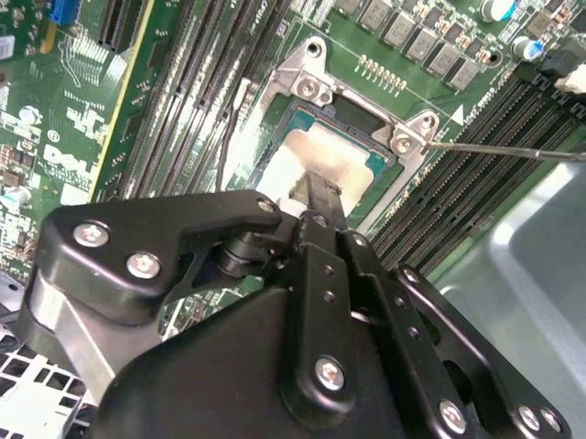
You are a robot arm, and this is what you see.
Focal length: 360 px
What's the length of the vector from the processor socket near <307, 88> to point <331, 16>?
Roughly 1.1 in.
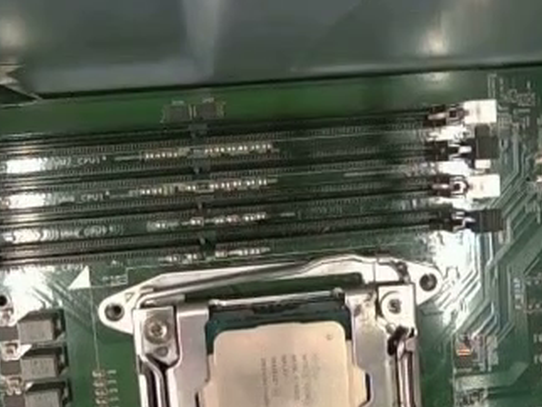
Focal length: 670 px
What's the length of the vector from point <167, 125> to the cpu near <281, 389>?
Roughly 3.3 in.
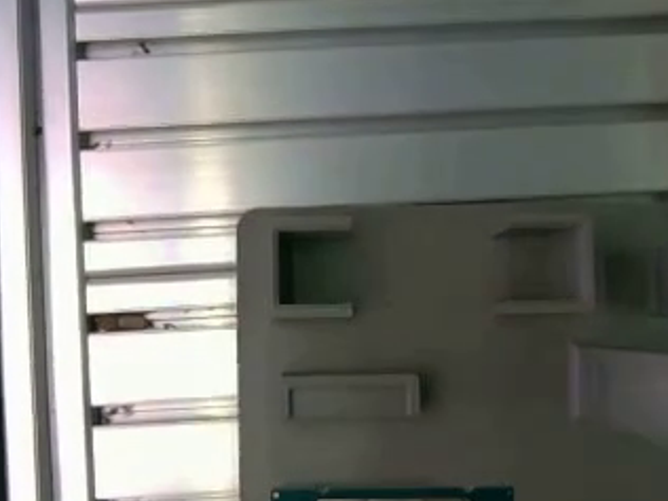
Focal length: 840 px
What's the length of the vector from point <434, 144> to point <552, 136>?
Roughly 2.1 in.
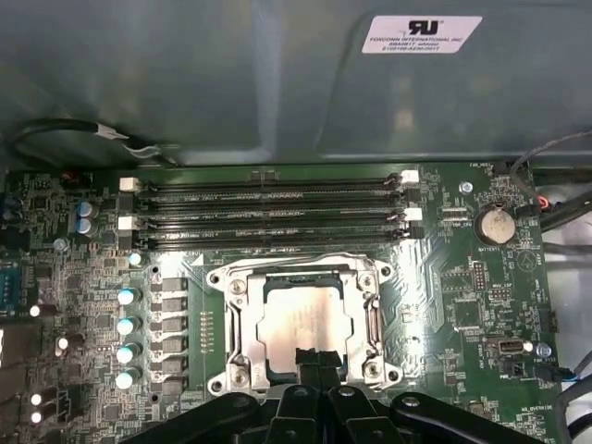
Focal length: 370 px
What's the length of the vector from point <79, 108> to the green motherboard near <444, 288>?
Roughly 7.9 in.
